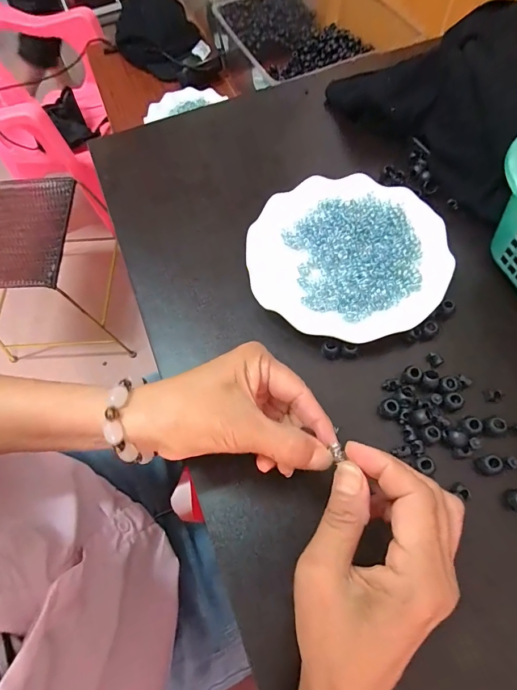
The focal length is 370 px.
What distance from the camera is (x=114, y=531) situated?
0.342 metres

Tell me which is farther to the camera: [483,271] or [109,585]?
[483,271]

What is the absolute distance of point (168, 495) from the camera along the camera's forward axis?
1.597 ft

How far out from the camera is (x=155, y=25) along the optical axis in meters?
0.813

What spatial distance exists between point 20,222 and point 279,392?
98.5cm

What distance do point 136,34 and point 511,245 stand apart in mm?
922

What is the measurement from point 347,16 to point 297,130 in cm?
57.6

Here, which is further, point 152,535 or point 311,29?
point 311,29

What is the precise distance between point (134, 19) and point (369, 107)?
723 mm

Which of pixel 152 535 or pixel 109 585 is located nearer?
pixel 109 585

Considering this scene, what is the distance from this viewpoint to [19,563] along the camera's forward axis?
233mm

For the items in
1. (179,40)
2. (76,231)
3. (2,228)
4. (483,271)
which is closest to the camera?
(483,271)

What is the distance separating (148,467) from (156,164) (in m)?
0.371

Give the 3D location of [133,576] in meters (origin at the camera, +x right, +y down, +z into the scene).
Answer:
(-0.113, 0.210, 0.329)

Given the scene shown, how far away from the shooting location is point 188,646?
14.27 inches

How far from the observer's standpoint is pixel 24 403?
243 mm

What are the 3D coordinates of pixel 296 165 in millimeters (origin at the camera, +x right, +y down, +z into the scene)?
(45, -214, 438)

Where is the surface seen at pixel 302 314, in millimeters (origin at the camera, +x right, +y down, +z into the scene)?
(40, -27, 326)

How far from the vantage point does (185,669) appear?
1.165ft

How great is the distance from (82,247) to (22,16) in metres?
0.614

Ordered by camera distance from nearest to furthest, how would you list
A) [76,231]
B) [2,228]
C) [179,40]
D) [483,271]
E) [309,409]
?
[309,409] < [483,271] < [179,40] < [2,228] < [76,231]

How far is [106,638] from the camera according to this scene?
27.4 centimetres

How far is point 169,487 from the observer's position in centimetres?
48.8
